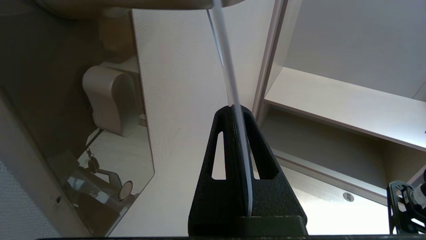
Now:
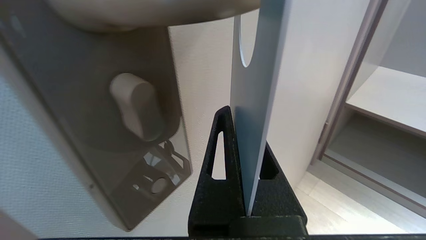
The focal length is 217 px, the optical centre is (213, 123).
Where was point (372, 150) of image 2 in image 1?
[287, 137]
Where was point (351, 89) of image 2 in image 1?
[267, 87]
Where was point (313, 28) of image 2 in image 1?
[239, 32]
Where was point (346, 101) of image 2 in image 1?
[264, 97]
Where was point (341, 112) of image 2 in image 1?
[261, 107]
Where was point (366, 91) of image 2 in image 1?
[278, 88]
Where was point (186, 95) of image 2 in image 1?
[145, 92]
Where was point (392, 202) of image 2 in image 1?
[307, 176]
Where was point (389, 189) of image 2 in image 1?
[303, 166]
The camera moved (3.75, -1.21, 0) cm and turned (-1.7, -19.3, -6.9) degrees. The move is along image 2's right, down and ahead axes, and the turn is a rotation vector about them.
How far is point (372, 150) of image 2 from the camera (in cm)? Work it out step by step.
Same point in image 1: (287, 137)
Lens distortion: small
With the camera's turn undone = (287, 137) rotated by (1.7, 19.3, 6.9) degrees = (380, 148)
Shift in x = 380 − 372 = 8 px, too small to triangulate
Depth by eye ≈ 113.8 cm
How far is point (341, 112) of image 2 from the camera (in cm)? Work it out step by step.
Same point in image 1: (261, 107)
Lens distortion: small
With the camera's turn undone = (261, 107) rotated by (1.7, 19.3, 6.9) degrees = (350, 109)
Shift in x = 350 − 341 = 9 px, too small to triangulate
Depth by eye ≈ 96.3 cm
